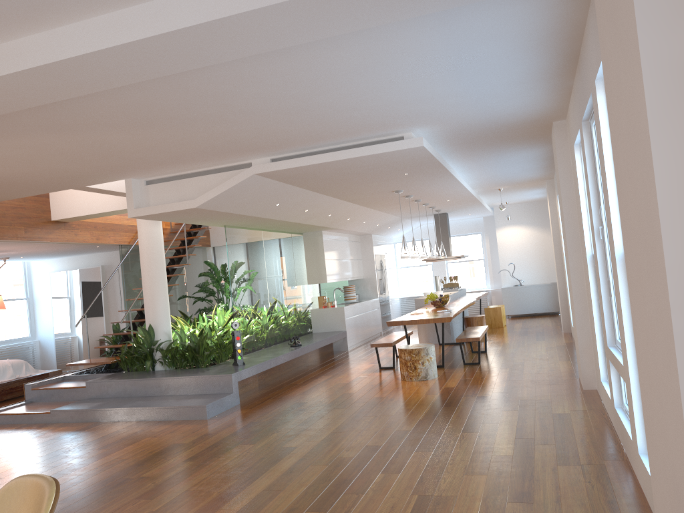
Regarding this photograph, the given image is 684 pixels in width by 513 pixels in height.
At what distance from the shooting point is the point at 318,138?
5700mm

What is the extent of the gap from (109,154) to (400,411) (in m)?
3.68

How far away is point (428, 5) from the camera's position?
2.87 m

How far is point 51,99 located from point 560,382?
547 cm

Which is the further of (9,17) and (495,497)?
(495,497)

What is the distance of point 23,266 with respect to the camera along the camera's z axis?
12.6 metres

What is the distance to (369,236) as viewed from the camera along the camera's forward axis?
1342 centimetres

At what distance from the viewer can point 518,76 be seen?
173 inches

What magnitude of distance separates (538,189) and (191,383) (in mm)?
7918

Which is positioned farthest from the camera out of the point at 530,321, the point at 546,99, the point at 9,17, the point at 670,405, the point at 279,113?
the point at 530,321

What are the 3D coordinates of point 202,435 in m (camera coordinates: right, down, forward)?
(-1.33, 1.69, 5.62)

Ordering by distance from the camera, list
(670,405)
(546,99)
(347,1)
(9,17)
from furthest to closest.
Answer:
1. (546,99)
2. (9,17)
3. (347,1)
4. (670,405)

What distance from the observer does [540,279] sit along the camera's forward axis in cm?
1422

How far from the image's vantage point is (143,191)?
22.3 feet

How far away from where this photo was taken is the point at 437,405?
5881 millimetres

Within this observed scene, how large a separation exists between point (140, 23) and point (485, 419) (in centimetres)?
407

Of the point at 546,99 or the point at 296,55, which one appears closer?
the point at 296,55

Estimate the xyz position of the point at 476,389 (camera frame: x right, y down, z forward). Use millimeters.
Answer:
(1466, 1444, 6450)

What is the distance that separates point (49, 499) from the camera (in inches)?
80.0

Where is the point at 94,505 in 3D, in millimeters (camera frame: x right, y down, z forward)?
(-1655, 1668, 3961)

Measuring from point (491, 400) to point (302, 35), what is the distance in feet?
13.6

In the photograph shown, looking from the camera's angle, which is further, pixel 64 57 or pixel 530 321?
pixel 530 321

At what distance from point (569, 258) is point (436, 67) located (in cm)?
284
